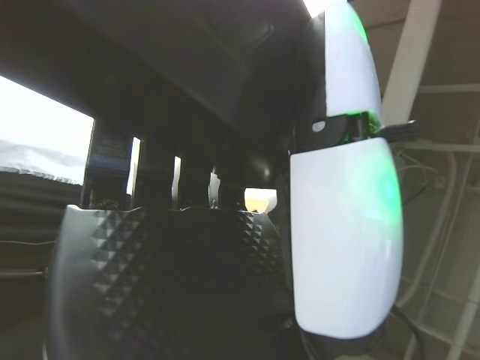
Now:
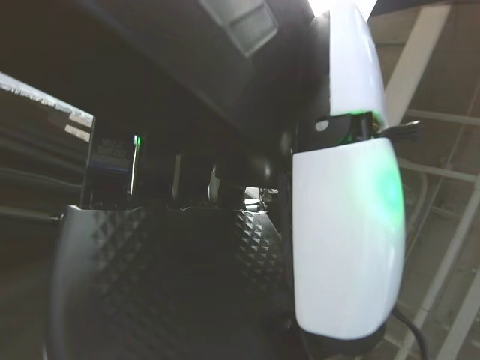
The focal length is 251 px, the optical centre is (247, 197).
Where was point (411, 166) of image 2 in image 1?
[435, 147]
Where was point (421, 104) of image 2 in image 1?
[434, 80]
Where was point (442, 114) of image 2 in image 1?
[460, 85]
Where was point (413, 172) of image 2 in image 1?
[438, 152]
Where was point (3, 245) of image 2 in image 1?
out of view
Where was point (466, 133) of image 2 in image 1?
out of view
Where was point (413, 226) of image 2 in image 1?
[447, 211]
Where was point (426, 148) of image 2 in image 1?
[448, 124]
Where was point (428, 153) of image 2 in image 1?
[452, 129]
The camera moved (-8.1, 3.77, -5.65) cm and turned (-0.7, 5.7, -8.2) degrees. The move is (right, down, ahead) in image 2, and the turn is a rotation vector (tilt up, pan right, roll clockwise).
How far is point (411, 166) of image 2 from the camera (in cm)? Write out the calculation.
In image 1: (435, 147)
Lens distortion: small
With the camera's turn undone = (435, 147) rotated by (0.7, -5.7, 8.2) degrees = (404, 171)
Disparity in x = 404 - 411 = -7 px, too small to triangulate
Depth ≈ 181.6 cm
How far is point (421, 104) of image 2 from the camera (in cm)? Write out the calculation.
In image 1: (434, 80)
Lens distortion: too large to triangulate
Depth ≈ 165.2 cm
